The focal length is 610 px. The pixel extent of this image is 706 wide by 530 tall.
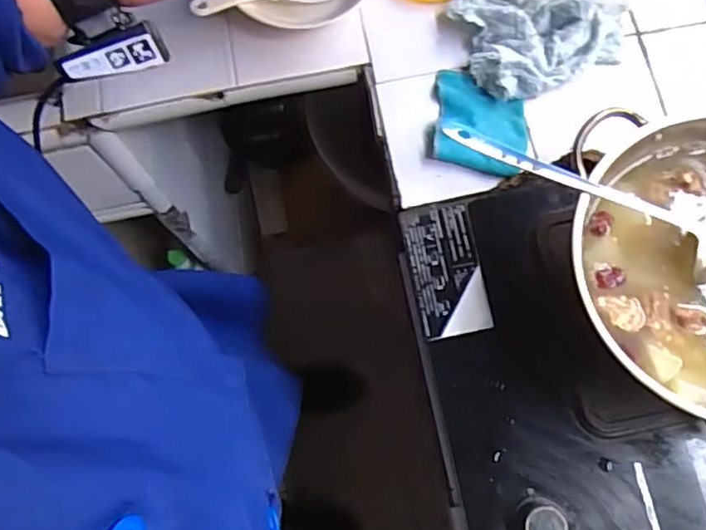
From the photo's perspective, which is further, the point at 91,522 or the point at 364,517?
the point at 364,517

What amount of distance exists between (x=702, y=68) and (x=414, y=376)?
762 millimetres

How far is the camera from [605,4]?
0.622 metres

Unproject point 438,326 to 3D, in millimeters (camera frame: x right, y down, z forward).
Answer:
(86, 62, 603)

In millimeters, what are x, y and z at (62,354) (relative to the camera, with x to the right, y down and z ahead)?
(-114, 36, 259)

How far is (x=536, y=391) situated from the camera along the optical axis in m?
0.575

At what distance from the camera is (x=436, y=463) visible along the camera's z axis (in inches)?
46.00

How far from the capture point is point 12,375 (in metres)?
0.239

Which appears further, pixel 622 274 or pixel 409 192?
pixel 409 192

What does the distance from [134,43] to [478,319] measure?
1.227 ft

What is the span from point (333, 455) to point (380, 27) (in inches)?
32.29

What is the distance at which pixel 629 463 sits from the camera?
21.32 inches

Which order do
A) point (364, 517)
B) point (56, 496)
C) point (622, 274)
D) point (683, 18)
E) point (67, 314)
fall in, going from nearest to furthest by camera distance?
point (56, 496), point (67, 314), point (622, 274), point (683, 18), point (364, 517)

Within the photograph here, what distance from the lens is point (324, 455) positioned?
1203mm

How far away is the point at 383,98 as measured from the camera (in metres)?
0.674

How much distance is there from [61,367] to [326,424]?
1002 millimetres

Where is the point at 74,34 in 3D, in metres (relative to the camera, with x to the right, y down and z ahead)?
(-0.179, -0.149, 0.434)

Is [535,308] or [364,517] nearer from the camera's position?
[535,308]

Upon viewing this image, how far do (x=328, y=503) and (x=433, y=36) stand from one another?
87.0 centimetres

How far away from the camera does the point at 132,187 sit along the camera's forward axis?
80.5 cm

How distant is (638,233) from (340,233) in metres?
0.832

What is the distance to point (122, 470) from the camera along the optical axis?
0.844ft

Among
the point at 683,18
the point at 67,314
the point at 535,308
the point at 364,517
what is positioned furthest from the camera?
the point at 364,517
